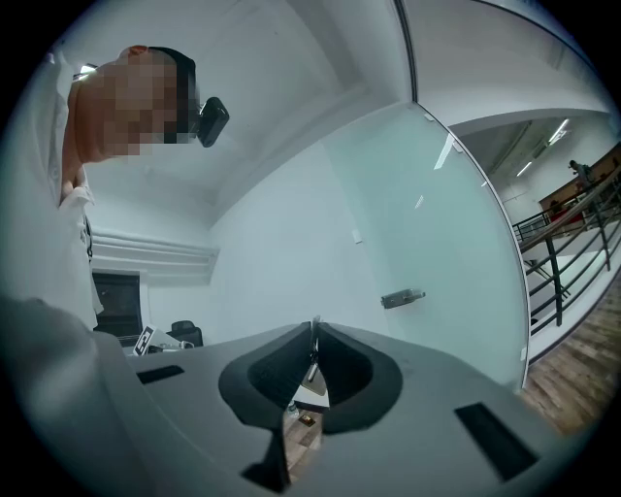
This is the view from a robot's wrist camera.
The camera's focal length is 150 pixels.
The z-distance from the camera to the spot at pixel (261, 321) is 121.3 cm.
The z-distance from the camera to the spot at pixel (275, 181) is 142.7 cm.
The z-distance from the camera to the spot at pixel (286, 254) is 117.6 cm.
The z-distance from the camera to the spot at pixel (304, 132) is 154.7 cm.
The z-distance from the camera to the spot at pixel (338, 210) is 101.0 cm.
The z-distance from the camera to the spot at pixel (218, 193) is 237.5 cm.
